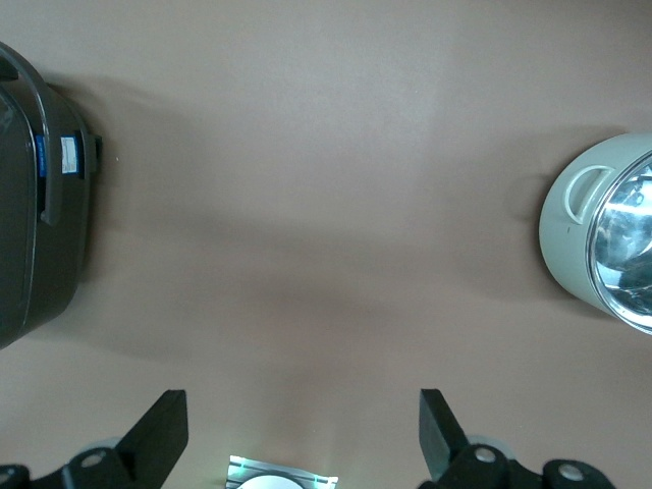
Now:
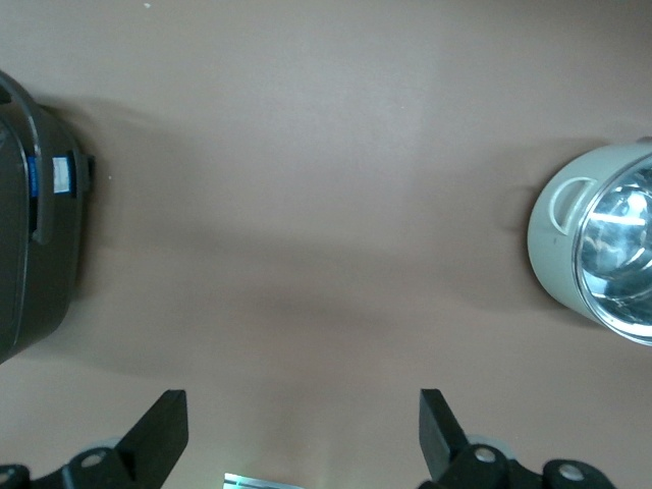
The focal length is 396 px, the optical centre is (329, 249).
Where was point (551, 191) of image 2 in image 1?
[566, 179]
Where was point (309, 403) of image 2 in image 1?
[314, 389]
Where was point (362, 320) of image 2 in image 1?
[369, 307]
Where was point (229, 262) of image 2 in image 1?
[237, 246]
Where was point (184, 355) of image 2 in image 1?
[191, 338]
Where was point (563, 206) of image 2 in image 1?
[579, 195]
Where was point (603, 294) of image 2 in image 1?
[616, 286]
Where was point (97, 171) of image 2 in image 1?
[104, 152]
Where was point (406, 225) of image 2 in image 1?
[417, 212]
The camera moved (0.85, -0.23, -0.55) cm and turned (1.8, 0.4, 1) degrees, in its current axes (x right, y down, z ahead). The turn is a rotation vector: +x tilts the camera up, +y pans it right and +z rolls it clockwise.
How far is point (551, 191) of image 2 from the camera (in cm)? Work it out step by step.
In image 1: (566, 179)
Lens distortion: small
Corrected for the turn = (566, 179) rotated by (-1.8, -0.4, -1) degrees = (560, 188)
Shift in x = 560 − 551 = 9 px, too small to triangulate
Depth by eye ≈ 53.0 cm
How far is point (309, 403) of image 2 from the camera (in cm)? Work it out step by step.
In image 1: (314, 389)
Lens distortion: small
Corrected for the turn = (314, 389) rotated by (-1.8, -0.4, -1) degrees = (314, 403)
Shift in x = 314 − 309 = 5 px, too small to triangulate
Depth by eye ≈ 65.4 cm
